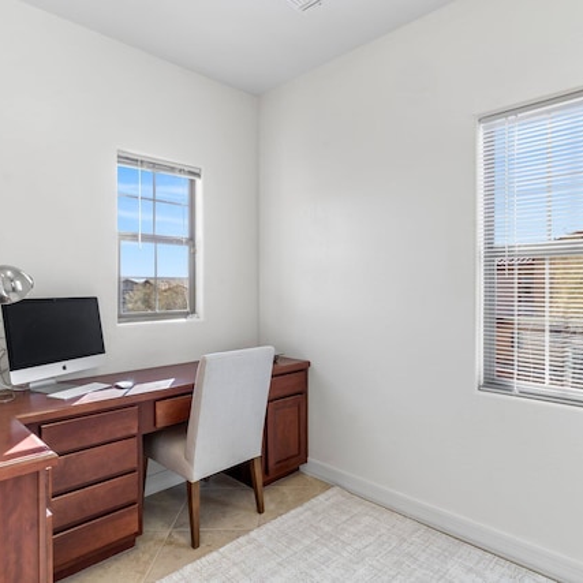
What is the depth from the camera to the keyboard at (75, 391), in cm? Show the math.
Edge pixels: (53, 398), (107, 383)
True size across the view ~ 28.2 cm
Size in pixels = sqrt((107 - 53)**2 + (398 - 383)**2) = 56 px
Focal length ~ 430 px
Depth = focal length * true size / size in pixels = 430 * 28.2 / 56 = 216.5 cm
